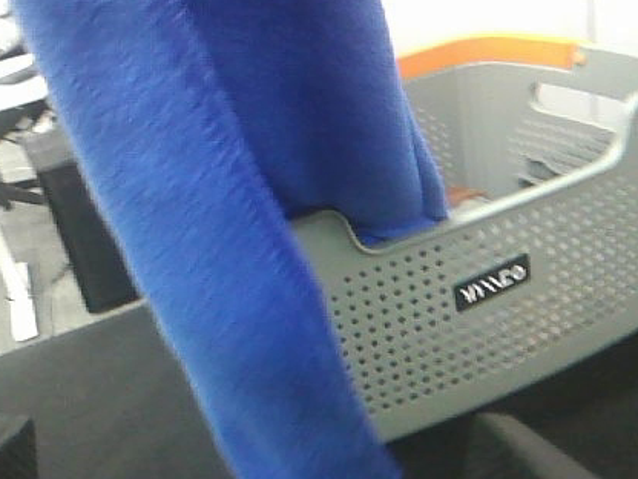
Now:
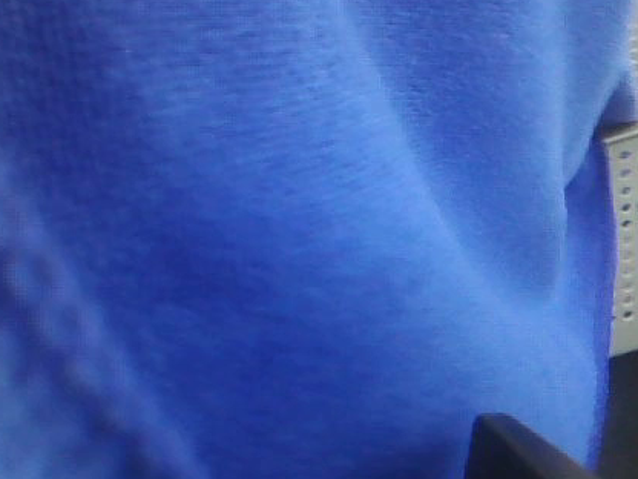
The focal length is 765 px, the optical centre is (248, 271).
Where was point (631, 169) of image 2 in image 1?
[443, 260]
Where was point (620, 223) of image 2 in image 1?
[437, 306]
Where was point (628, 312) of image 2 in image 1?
[456, 378]
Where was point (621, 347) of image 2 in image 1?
[454, 409]
